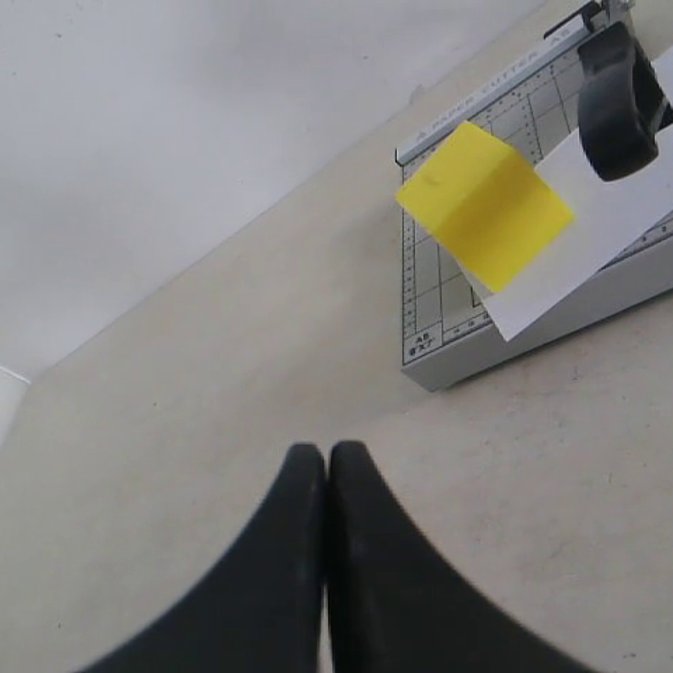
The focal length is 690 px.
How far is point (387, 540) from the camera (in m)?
0.084
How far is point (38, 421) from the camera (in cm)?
102.3
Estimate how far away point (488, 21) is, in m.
0.628
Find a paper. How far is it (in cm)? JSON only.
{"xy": [480, 199], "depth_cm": 36.1}
